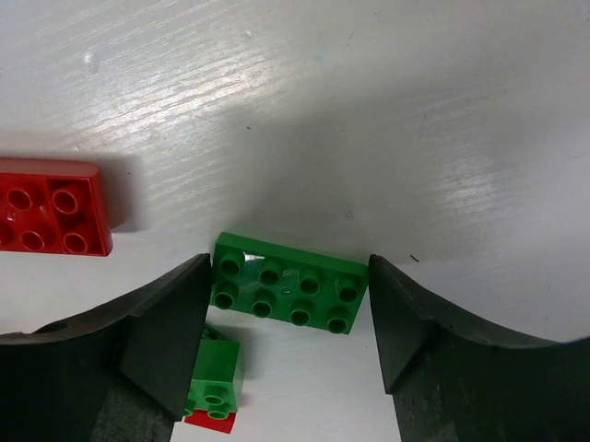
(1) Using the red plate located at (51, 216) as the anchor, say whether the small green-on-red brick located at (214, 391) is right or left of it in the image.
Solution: Right.
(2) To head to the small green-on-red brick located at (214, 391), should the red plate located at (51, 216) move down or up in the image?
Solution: Down.
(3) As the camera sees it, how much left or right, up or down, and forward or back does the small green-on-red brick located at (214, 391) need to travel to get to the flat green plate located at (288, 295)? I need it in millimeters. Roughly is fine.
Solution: Right by 31 mm, then up by 41 mm, then back by 1 mm.
